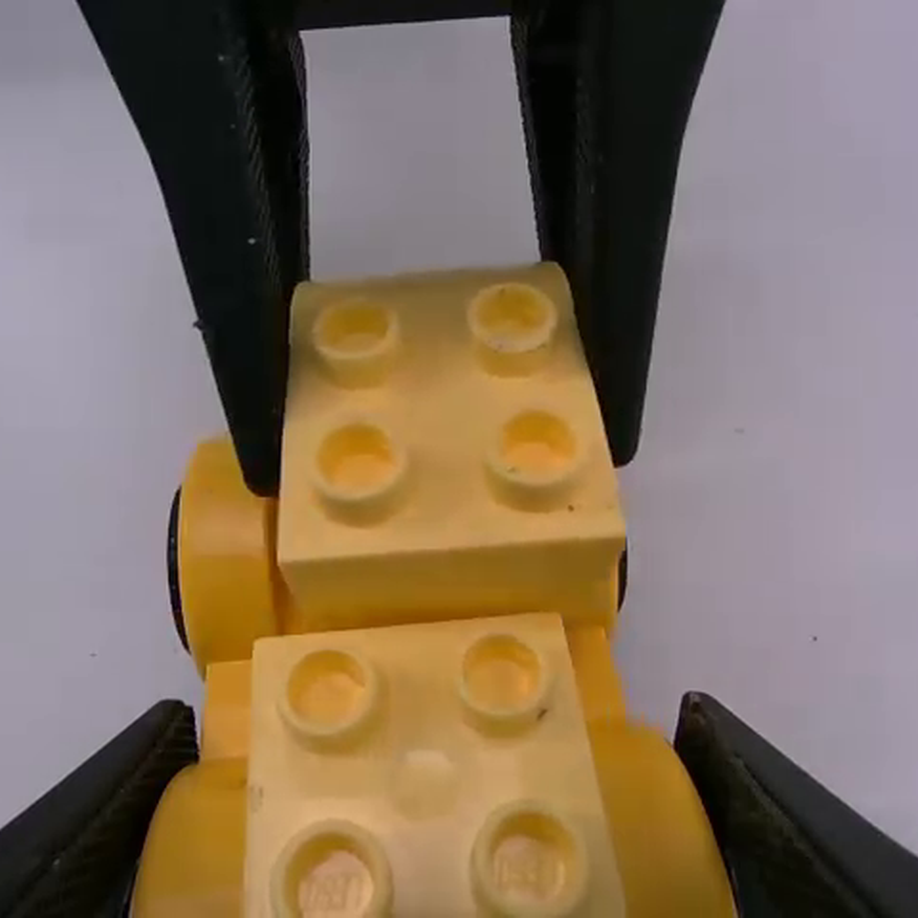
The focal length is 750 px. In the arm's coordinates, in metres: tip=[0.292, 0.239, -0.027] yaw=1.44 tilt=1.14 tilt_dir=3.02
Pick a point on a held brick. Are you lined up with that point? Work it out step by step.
Held brick: pixel (450, 440)
Spot straight below the gripper: (434, 742)
Gap right in the picture ≈ 0.002 m
Gap up in the picture ≈ 0.019 m
Picture right, in the arm's axes = (cos(yaw), sin(yaw)) = (cos(1.44), sin(1.44)) = (0.130, 0.991)
Picture up, in the arm's axes = (-sin(yaw), cos(yaw)) = (-0.991, 0.130)
Move = gap right · picture right + gap up · picture up = 0.002 · (0.130, 0.991) + 0.019 · (-0.991, 0.130) = (-0.019, 0.004) m
Target = tip + move = (0.292, 0.239) + (-0.019, 0.004) = (0.273, 0.243) m
Length of the move = √((-0.019)² + 0.004²) = 0.019 m
Lined up (within 0.02 m)? 0.019 < 0.02, so yes
